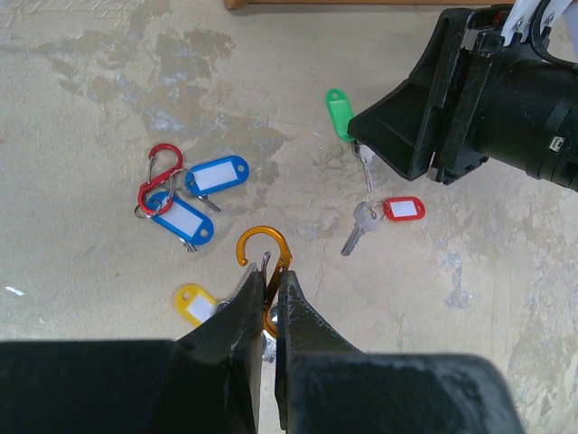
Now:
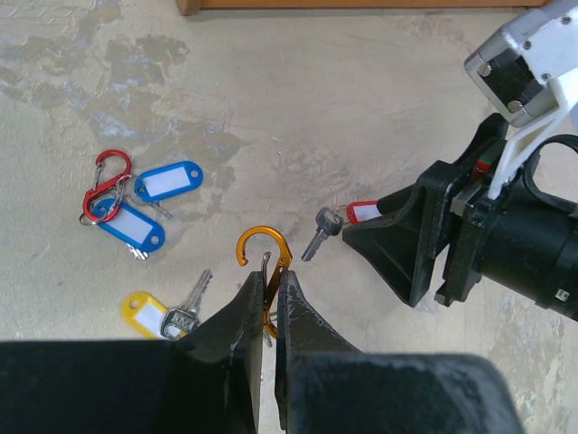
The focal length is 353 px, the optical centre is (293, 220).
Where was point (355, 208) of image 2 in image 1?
[391, 204]
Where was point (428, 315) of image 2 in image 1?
[458, 309]
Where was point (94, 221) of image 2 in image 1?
[149, 215]
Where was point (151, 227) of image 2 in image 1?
[201, 220]
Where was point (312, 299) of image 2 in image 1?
[350, 293]
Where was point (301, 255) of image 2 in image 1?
[341, 249]
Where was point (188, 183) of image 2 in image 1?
[235, 177]
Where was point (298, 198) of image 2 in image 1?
[338, 193]
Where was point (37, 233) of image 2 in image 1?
[94, 225]
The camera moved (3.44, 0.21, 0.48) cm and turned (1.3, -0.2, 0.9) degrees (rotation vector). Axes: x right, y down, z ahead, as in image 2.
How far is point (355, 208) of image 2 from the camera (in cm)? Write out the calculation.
Match in image 1: (391, 204)
Lens distortion: small
Without the rotation = (391, 204) rotated by (-1.3, 0.2, -0.9) degrees = (392, 210)
Shift in x = 392 - 355 = 37 px
Pixels from centre = 392 - 293 = 99 px
Depth = (focal length × move right - pixels from centre × move ahead) / shift = (353 × 3.44 - 99 × 0.48) / 37 = (1214.32 - 47.52) / 37 = 1166.8 / 37 = 31.5 cm
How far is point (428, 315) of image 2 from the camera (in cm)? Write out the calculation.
Match in image 1: (458, 309)
Lens distortion: small
Without the rotation = (458, 309) rotated by (-1.3, 0.2, -0.9) degrees = (462, 315)
Shift in x = 462 - 428 = 34 px
Pixels from centre = 462 - 293 = 169 px
Depth = (focal length × move right - pixels from centre × move ahead) / shift = (353 × 3.44 - 169 × 0.48) / 34 = (1214.32 - 81.12) / 34 = 1133.2 / 34 = 33.3 cm
